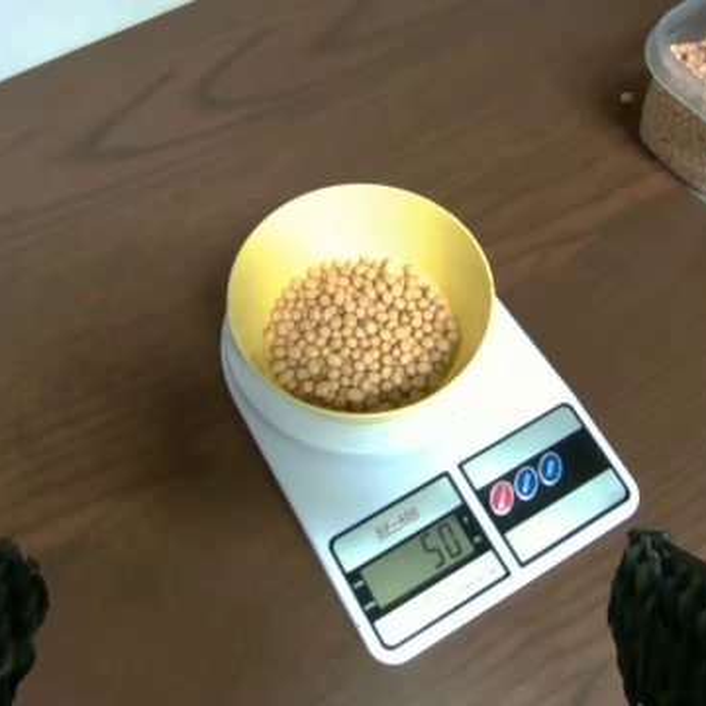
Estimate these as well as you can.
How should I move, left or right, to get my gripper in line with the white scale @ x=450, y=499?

Right.

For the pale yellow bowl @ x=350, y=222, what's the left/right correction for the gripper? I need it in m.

0.010 m to the right.

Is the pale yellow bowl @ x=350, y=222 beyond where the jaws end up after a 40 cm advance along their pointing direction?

Nope.

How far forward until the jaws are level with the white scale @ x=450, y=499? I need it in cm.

17.5 cm.

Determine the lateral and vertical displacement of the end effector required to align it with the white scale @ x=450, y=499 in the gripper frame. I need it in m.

0.058 m to the right and 0.126 m down.

